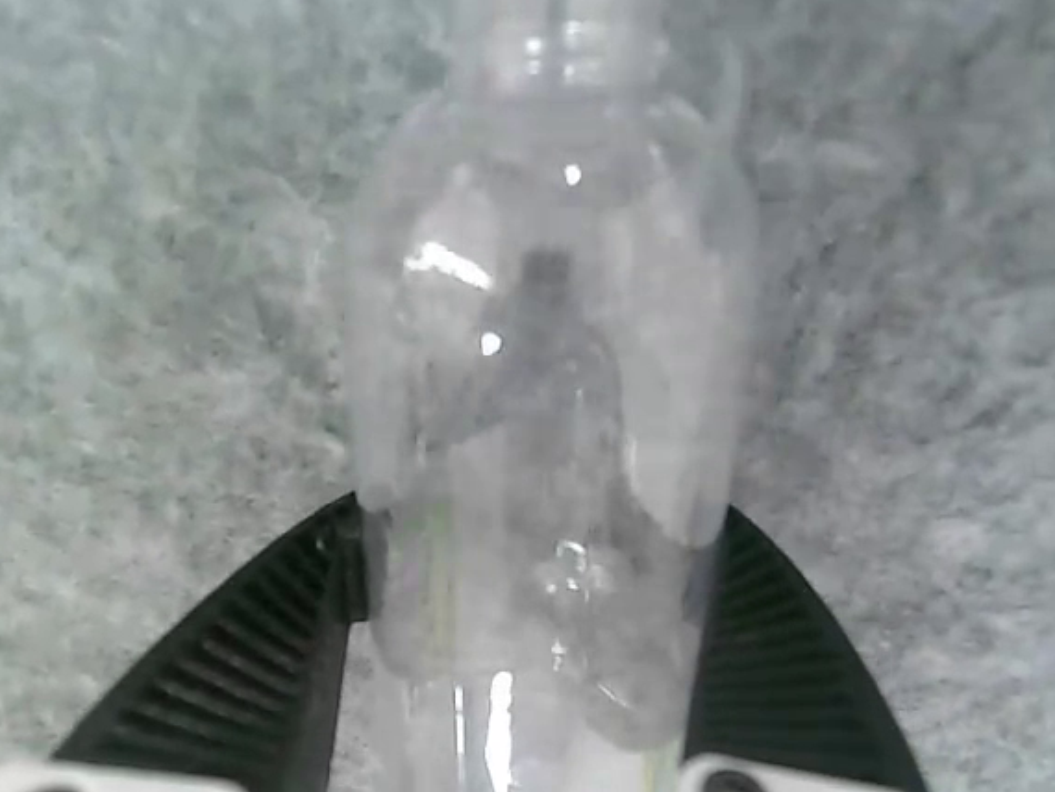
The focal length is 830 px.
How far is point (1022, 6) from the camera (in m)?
0.090
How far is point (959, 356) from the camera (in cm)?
11.0
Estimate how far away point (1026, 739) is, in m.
0.140
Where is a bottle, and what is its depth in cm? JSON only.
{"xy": [550, 245], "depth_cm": 10.0}
